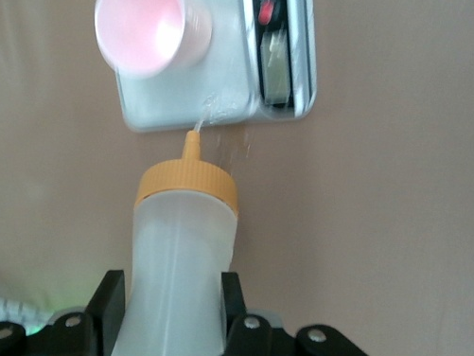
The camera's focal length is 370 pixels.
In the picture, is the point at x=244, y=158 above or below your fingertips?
Above.
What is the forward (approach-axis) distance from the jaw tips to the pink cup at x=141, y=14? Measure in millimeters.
About 145 mm.
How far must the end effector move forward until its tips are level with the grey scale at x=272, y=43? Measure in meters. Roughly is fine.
About 0.19 m.
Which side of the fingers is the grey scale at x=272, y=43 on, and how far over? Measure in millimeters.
80 mm to the right.
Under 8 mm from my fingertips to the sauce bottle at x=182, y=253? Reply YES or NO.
NO.
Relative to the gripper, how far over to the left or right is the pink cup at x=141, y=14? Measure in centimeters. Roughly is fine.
3 cm to the left.
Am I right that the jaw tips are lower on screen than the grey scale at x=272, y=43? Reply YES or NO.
YES.
